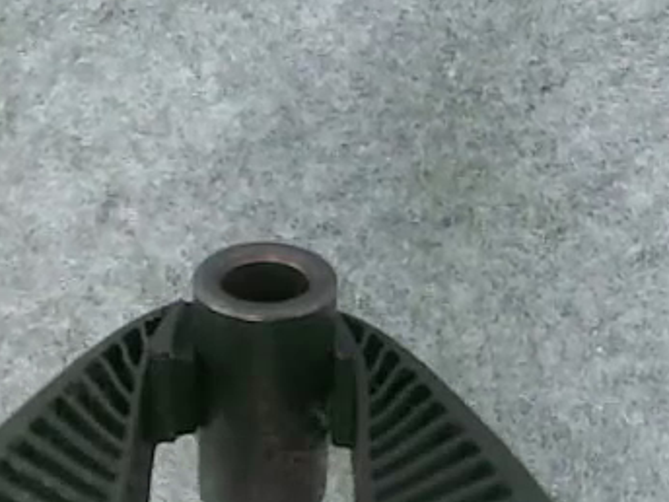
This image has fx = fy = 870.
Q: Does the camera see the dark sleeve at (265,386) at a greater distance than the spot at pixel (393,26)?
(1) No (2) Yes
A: (1) No
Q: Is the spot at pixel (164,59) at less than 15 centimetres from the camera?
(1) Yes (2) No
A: (2) No
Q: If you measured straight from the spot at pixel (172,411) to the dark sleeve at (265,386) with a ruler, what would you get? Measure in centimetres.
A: 1.3 centimetres.
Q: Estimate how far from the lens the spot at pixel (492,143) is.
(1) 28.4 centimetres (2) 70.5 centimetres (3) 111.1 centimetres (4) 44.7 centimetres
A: (1) 28.4 centimetres
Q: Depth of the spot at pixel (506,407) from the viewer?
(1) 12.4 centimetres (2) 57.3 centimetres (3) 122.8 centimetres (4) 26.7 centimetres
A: (4) 26.7 centimetres
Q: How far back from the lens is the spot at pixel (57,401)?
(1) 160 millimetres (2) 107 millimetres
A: (2) 107 millimetres
